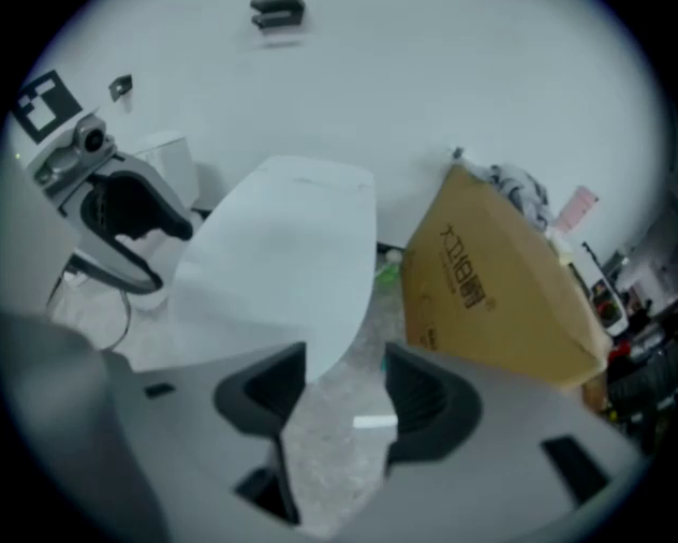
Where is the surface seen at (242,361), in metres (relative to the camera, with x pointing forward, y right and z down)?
(0.070, -0.049, 0.046)

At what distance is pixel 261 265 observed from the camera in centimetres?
26.2

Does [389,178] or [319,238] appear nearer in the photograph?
[319,238]

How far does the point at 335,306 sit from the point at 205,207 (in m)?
1.199

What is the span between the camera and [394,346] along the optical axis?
10.7 centimetres

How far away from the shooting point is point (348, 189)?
446 millimetres

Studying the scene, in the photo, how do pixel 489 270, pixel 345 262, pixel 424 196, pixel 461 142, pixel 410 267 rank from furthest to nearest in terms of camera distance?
pixel 410 267 > pixel 424 196 > pixel 461 142 > pixel 489 270 > pixel 345 262

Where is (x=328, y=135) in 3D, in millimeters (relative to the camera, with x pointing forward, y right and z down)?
(550, -46, -565)

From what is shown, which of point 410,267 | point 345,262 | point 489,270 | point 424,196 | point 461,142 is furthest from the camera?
point 410,267

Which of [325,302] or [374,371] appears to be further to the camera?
[374,371]

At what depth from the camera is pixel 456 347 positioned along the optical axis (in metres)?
0.404

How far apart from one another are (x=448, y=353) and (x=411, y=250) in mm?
591

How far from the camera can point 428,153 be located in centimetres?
54.4

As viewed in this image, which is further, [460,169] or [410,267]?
[410,267]

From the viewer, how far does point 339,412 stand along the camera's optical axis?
504 millimetres

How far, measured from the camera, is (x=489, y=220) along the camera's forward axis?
0.347 metres

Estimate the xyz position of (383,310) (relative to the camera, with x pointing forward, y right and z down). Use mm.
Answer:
(800, 227, 202)

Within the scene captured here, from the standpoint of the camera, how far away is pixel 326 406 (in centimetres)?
51.2

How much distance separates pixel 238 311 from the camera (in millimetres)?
214

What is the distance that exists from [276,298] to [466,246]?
56.3cm

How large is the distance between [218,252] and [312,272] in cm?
18.5

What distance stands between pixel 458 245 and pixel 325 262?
1.591 feet

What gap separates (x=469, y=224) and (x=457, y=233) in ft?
0.198
